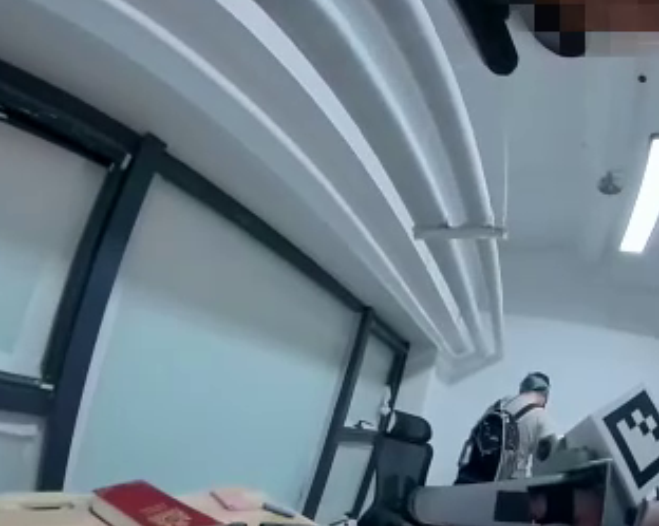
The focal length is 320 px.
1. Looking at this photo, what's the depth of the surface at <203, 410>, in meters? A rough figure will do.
1.19 m
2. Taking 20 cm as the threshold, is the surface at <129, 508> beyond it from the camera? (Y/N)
Y
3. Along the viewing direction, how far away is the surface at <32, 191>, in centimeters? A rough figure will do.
73 cm
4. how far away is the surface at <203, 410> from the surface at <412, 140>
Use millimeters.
1354 mm
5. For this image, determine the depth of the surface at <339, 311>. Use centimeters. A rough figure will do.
214 cm
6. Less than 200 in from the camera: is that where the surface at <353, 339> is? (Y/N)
Y
